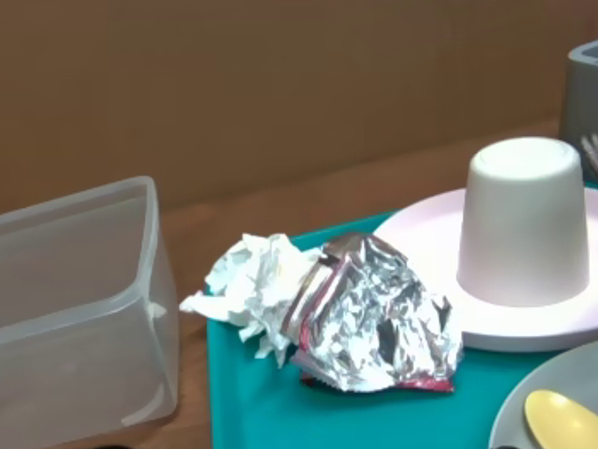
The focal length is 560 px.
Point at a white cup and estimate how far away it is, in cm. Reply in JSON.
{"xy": [525, 219], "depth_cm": 31.1}
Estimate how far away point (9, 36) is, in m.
0.555
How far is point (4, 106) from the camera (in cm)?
59.3
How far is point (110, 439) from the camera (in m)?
0.339
